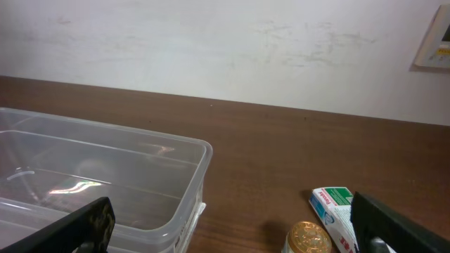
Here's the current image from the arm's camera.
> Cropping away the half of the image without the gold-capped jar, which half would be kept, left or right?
Right
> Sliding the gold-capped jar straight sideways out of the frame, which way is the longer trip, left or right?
Left
